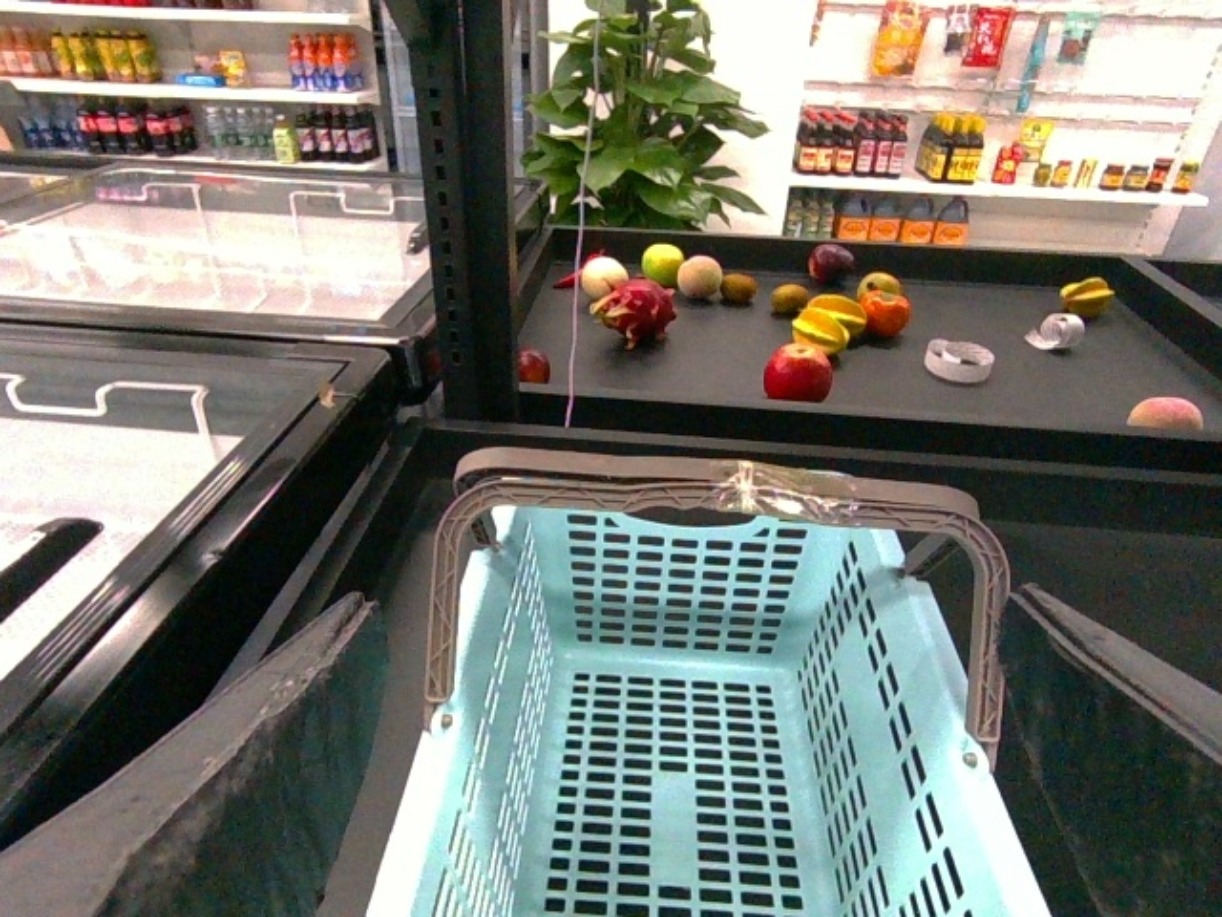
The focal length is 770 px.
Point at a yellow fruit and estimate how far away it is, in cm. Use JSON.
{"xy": [846, 310], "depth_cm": 130.3}
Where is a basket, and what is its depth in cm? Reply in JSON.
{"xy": [701, 717], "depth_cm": 64.0}
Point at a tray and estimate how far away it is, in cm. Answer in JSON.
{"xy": [1173, 339], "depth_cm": 137.9}
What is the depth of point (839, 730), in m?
0.550
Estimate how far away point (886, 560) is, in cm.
51.4
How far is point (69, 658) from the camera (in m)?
0.466
